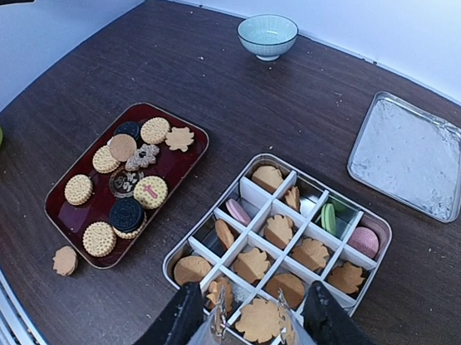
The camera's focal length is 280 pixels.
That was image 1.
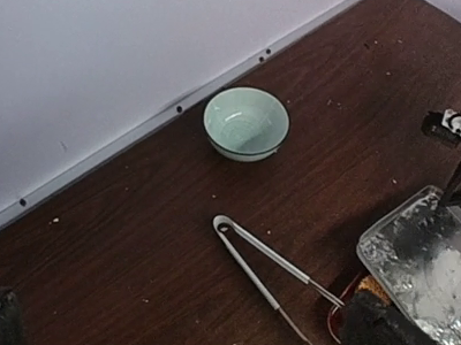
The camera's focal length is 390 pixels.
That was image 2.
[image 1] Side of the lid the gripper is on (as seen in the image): left
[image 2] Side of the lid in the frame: right.
